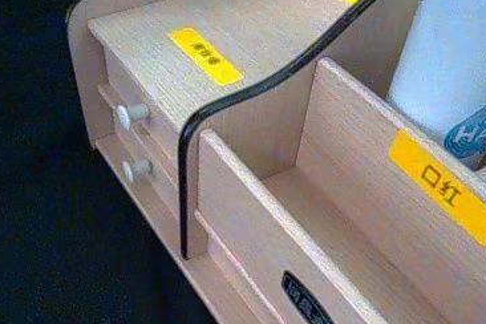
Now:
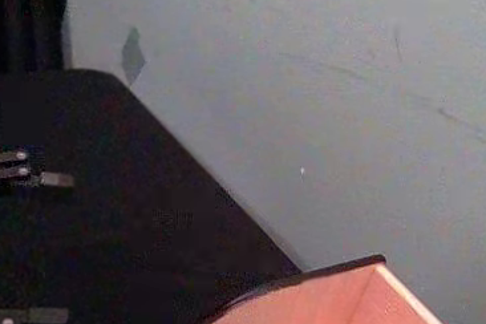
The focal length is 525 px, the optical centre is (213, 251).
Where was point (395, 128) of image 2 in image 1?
out of view
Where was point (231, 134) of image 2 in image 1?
out of view
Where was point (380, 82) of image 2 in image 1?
out of view
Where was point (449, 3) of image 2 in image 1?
out of view
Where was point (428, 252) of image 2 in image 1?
out of view
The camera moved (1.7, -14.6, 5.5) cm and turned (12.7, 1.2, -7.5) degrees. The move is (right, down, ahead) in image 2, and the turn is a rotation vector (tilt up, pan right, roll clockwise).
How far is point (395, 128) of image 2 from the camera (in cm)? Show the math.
In image 1: out of view, so can't triangulate
Depth: about 35.5 cm
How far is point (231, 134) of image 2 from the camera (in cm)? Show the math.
In image 1: out of view, so can't triangulate
Depth: about 52.8 cm
